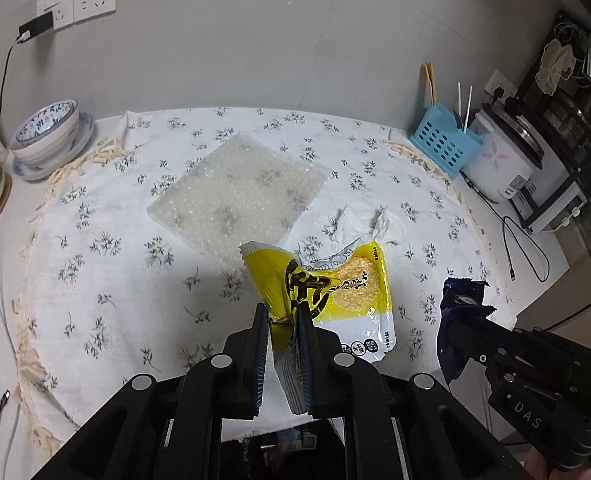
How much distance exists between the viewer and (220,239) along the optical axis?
0.313 metres

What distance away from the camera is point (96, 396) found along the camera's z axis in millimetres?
171

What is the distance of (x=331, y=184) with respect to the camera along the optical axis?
0.420 m

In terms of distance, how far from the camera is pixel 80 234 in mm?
260

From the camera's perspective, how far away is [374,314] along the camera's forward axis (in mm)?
148

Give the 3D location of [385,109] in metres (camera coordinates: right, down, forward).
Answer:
(0.230, -0.330, 0.568)

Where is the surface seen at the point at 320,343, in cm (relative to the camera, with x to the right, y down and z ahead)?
(0.9, 3.6, 8.5)

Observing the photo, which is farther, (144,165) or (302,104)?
(302,104)

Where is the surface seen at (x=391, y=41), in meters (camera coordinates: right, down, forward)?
(0.211, -0.424, 0.403)

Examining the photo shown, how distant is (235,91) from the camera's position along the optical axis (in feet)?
1.491

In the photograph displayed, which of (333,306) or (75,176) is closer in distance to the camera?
(333,306)

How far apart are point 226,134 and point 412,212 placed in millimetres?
368

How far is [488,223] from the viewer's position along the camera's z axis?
525 mm

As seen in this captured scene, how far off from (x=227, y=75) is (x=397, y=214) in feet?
1.353

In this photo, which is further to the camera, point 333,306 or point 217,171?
point 217,171

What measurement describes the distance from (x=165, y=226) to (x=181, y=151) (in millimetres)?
156

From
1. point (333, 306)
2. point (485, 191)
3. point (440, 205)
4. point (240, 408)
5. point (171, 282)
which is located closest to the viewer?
point (240, 408)

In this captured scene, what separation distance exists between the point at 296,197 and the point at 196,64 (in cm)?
32.4

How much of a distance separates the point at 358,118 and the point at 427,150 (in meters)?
0.192

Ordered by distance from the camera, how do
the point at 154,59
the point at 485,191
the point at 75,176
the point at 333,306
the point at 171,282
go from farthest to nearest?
the point at 485,191 → the point at 154,59 → the point at 75,176 → the point at 171,282 → the point at 333,306

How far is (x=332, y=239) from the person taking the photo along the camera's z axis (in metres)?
0.355

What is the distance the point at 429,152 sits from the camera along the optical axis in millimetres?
566

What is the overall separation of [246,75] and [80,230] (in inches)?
15.92
